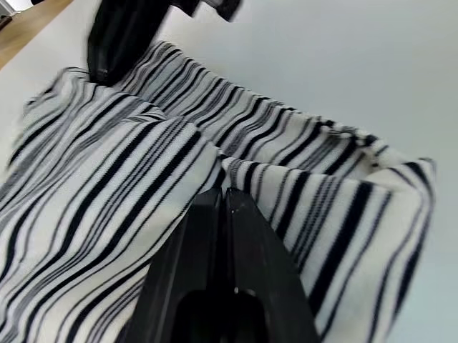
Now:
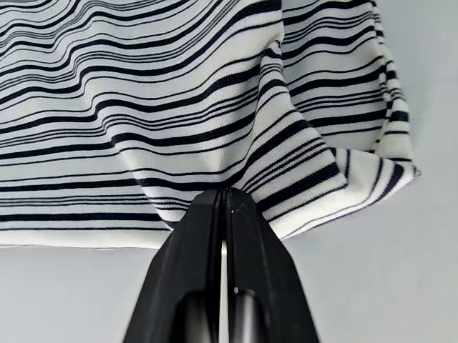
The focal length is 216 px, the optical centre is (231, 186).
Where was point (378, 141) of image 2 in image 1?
moved
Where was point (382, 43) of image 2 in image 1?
moved
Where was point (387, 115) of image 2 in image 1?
moved
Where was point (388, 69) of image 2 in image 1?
moved
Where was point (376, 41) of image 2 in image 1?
moved
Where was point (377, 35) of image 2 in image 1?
moved
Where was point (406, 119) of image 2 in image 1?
moved
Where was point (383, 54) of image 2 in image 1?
moved
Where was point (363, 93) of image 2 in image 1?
moved
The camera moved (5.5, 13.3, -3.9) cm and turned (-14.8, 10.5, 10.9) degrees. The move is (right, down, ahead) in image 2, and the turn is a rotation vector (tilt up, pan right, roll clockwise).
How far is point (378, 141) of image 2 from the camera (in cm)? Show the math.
Same point in image 1: it moved, so can't triangulate
Depth ≈ 9.6 cm
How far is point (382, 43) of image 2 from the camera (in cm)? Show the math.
Same point in image 1: it moved, so can't triangulate
Depth ≈ 10.4 cm
